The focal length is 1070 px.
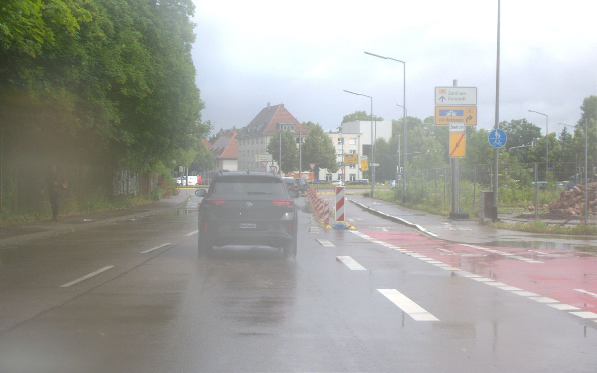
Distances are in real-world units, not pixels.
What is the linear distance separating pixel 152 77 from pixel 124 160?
541 inches

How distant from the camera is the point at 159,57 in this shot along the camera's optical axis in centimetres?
4912

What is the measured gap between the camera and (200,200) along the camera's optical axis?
1812cm

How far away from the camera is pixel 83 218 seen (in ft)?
116

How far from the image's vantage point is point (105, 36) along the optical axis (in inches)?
1188

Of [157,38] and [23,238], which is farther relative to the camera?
[157,38]

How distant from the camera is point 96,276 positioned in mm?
15444

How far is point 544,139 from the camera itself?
32.9m

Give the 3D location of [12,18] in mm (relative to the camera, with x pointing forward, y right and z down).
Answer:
(19384, -5172, -2964)

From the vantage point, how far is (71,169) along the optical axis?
41.2 meters

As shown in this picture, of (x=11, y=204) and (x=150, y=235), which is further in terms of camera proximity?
(x=11, y=204)

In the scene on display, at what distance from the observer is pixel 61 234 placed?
1073 inches

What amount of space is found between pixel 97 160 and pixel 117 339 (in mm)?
45177

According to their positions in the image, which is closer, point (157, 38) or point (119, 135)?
point (119, 135)

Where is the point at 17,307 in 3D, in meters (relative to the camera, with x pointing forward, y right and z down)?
(11.82, -3.10, 1.38)

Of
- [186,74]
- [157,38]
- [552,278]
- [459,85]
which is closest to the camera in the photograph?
[552,278]

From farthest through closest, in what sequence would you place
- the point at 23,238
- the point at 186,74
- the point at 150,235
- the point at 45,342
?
the point at 186,74
the point at 23,238
the point at 150,235
the point at 45,342

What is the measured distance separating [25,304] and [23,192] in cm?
2299

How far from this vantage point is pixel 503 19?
39134 mm

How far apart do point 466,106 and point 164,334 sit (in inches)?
1234

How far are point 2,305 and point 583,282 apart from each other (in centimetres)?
817

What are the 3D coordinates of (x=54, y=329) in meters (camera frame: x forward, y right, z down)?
(10.06, -2.28, 1.38)

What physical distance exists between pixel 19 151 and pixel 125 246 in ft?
71.6
